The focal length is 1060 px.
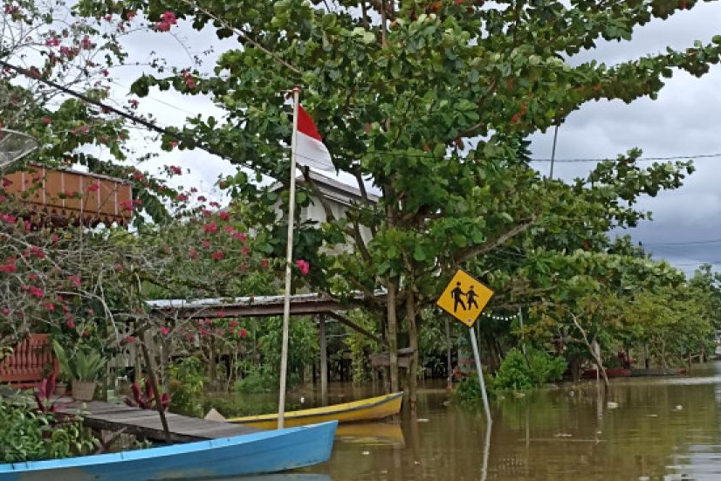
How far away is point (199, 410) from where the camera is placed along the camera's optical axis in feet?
73.0

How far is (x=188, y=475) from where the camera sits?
11868 mm

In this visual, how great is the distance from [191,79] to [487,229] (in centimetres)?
571

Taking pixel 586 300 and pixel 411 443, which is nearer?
pixel 411 443

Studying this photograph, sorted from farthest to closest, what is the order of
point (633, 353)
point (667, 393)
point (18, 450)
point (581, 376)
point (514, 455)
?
point (633, 353)
point (581, 376)
point (667, 393)
point (514, 455)
point (18, 450)

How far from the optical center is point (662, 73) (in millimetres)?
18023

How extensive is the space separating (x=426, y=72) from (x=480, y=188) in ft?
9.87

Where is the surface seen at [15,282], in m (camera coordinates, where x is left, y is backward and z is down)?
(4.45, -13.66, 0.54)

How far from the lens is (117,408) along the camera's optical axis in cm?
1490

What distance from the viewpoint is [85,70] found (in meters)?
15.1

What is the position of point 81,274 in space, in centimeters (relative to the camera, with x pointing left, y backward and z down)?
(381, -1449, 47)

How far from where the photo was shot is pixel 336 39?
15858 millimetres

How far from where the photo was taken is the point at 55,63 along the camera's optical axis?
1494 centimetres

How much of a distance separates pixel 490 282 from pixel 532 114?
5.59 meters

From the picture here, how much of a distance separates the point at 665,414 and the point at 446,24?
32.9 ft

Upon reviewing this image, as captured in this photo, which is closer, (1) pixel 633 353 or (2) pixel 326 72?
(2) pixel 326 72

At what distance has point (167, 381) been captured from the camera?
19542 mm

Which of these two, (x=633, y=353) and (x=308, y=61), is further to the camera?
(x=633, y=353)

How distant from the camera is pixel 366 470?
12974mm

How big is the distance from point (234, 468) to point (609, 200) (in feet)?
32.9

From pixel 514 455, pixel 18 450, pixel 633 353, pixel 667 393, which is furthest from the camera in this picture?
pixel 633 353

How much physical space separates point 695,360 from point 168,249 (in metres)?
61.4

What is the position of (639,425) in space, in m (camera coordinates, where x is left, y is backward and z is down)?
(-4.83, -18.34, 3.21)
